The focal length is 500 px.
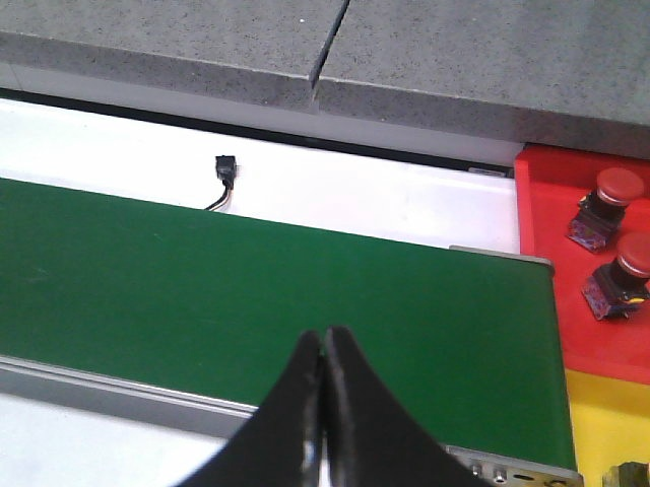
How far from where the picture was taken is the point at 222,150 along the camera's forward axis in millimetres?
557

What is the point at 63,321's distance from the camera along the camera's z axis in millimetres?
336

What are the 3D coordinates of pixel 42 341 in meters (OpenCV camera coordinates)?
(-0.181, 0.071, 0.327)

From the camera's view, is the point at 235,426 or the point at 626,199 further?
the point at 626,199

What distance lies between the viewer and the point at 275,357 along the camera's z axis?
323 millimetres

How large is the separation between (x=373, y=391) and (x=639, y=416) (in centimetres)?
37.8

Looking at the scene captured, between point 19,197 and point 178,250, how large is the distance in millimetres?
147

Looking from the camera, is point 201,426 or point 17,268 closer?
point 201,426

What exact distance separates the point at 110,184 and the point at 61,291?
0.195m

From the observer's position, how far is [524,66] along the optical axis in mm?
508

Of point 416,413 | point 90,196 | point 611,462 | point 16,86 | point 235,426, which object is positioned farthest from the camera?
point 16,86

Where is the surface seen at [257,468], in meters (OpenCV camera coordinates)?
(-0.008, 0.030, 0.064)

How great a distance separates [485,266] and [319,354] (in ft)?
0.990

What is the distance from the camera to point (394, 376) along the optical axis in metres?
0.317

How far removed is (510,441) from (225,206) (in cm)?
32.8

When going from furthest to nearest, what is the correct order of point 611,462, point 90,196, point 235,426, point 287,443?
point 90,196 > point 611,462 > point 235,426 > point 287,443

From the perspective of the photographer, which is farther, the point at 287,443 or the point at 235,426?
the point at 235,426

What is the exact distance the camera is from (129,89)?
1.845 ft

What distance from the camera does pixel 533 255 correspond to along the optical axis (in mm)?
430

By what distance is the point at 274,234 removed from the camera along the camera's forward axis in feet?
1.278

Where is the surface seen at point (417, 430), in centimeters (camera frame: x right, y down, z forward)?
(1.4, 2.9, 7.3)

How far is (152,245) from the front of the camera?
1.246ft

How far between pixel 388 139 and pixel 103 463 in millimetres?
395
